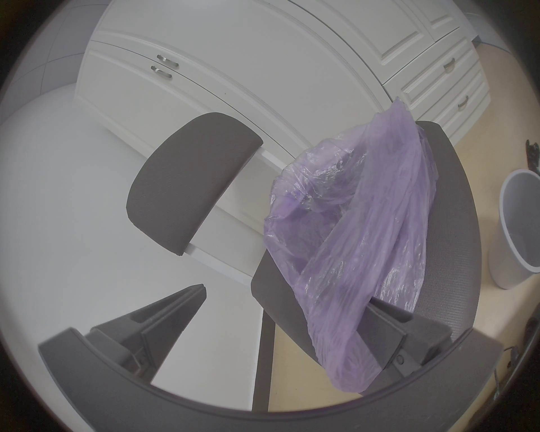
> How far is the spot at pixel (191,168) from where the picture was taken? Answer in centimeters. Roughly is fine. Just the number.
30
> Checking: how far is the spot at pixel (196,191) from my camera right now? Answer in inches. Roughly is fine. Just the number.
12
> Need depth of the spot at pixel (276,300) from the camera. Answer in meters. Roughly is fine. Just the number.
0.22
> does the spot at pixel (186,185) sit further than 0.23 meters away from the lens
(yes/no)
yes
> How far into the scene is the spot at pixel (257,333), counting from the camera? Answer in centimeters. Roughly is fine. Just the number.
62
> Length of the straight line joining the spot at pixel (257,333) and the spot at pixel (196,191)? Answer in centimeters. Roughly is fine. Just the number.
74
